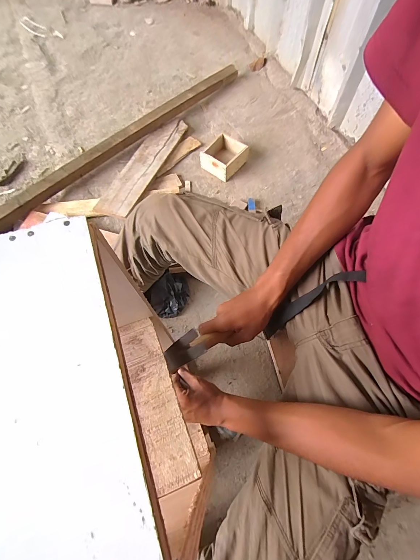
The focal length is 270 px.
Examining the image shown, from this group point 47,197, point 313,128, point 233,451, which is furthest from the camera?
point 313,128

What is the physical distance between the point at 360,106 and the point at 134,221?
2.998 feet

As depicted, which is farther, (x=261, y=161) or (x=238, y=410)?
(x=261, y=161)

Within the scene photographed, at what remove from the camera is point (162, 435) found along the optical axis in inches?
11.56

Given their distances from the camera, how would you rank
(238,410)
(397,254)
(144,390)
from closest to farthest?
(397,254), (144,390), (238,410)

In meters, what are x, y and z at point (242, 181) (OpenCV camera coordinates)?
(0.121, -0.353, 0.985)

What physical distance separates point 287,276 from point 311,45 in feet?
3.705

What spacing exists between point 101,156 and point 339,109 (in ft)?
2.923

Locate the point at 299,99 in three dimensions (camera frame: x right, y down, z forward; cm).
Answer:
(39.9, -78.3, 119.0)

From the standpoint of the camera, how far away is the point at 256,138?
1.099 meters

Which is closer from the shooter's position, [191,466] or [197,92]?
[191,466]

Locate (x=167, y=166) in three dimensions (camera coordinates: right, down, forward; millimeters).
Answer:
(-154, -414, 1018)

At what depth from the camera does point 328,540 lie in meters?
0.302

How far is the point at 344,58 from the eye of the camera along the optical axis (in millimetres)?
938

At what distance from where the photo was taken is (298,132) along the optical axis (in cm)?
111.4

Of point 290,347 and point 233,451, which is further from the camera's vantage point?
point 233,451

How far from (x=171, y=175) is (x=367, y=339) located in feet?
2.909

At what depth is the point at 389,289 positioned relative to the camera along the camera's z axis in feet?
0.889

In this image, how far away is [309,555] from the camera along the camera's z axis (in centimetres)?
30.2

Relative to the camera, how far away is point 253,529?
0.333m

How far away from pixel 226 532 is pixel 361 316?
365 mm

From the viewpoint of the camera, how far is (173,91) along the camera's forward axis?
4.185 feet

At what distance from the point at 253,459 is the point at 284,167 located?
0.969 m
